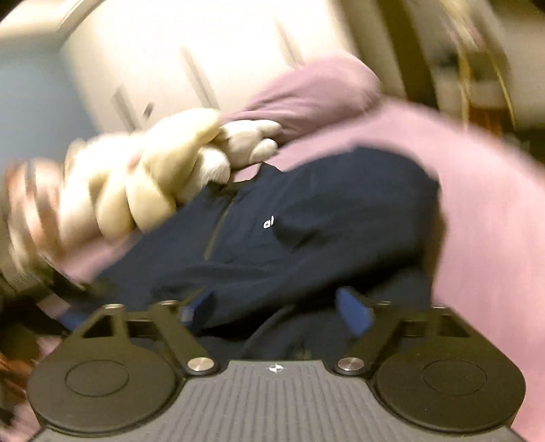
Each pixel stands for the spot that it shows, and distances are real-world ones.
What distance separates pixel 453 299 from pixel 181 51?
2.351 meters

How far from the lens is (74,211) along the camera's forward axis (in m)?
0.766

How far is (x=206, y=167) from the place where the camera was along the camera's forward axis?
60.2 centimetres

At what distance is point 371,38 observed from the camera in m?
2.568

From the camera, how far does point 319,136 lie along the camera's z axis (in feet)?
2.315

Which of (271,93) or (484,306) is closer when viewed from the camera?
(484,306)

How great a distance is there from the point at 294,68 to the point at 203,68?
142.8 centimetres

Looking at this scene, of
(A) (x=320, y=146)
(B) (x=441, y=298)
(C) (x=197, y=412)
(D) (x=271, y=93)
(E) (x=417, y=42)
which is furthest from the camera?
(E) (x=417, y=42)

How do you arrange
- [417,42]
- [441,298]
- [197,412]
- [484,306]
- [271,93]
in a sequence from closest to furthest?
[197,412], [484,306], [441,298], [271,93], [417,42]

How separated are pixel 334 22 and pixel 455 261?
2112 millimetres

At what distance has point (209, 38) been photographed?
158.0 cm

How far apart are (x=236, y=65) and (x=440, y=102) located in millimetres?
1746

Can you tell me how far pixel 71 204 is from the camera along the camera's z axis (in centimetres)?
78.6

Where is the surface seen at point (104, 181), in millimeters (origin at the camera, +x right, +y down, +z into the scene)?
(-548, -161, 663)

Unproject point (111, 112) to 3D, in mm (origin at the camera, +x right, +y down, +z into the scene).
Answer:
(-1632, -1172, 1913)

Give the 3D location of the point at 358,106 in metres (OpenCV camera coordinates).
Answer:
(0.241, -0.374, 0.669)

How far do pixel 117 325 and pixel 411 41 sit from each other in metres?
3.431

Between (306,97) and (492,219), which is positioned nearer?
(492,219)

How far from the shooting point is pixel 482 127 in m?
1.305

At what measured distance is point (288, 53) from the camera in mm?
1655

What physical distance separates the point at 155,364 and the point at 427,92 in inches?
105.72

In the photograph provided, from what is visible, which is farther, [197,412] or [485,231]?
[485,231]

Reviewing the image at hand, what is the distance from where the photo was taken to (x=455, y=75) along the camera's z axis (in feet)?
4.394
